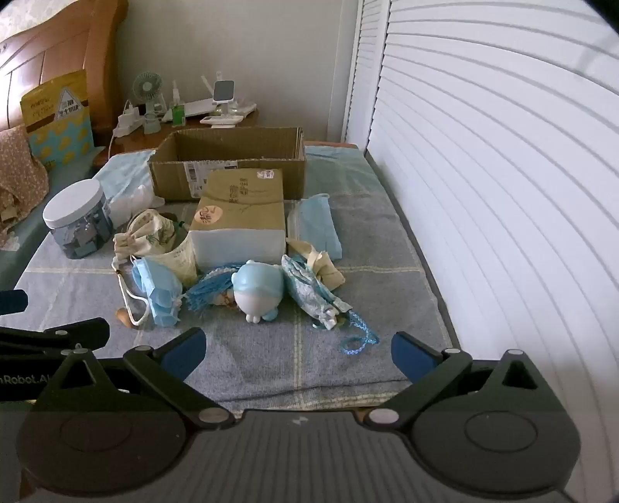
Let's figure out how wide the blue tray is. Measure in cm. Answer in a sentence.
I can't tell, because I don't see any blue tray.
